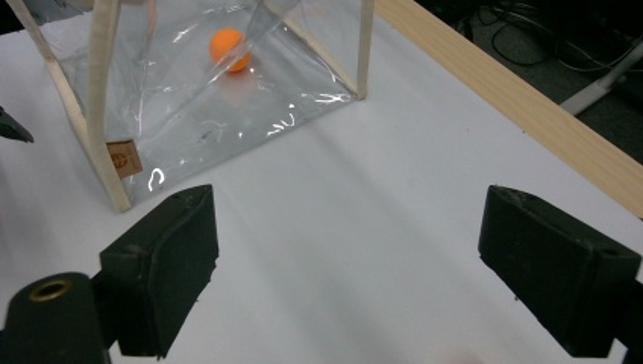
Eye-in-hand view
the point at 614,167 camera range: 34.3 cm.
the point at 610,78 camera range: 124.7 cm.
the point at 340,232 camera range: 26.3 cm.
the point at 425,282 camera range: 24.7 cm.
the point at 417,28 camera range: 44.6 cm.
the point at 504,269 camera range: 8.5 cm.
